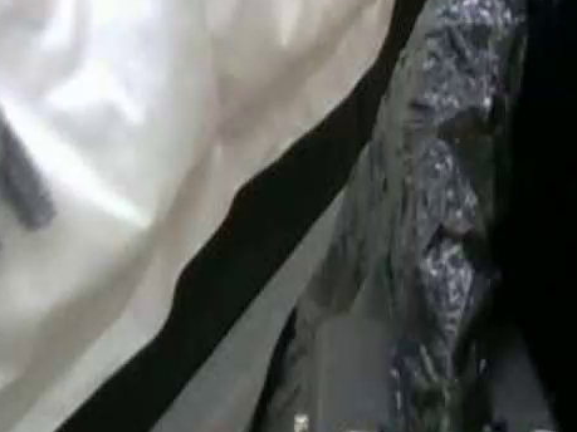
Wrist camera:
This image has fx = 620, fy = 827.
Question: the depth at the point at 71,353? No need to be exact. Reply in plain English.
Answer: The depth of the point at 71,353 is 30 centimeters.

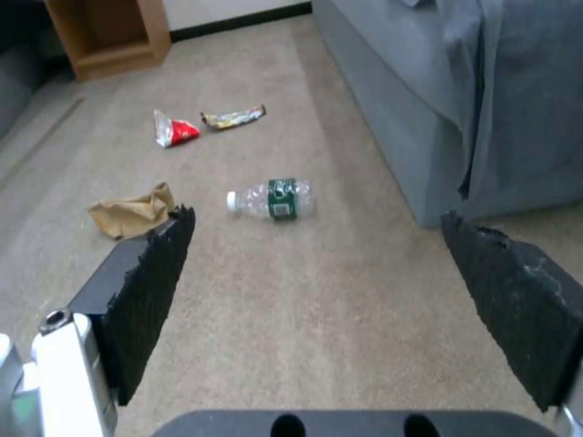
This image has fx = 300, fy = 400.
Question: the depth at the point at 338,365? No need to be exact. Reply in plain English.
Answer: The depth of the point at 338,365 is 41 centimeters.

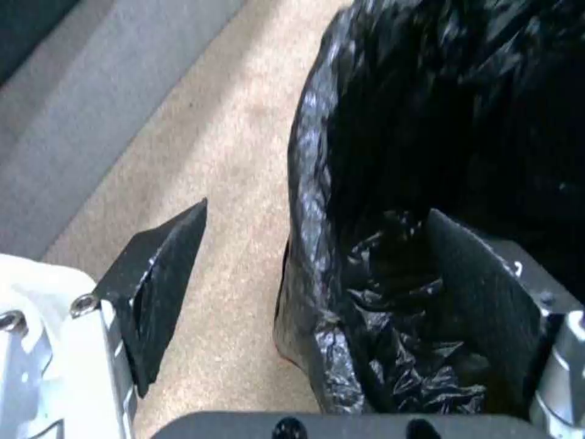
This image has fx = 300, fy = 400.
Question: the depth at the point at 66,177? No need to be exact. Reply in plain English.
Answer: The depth of the point at 66,177 is 37 centimeters.

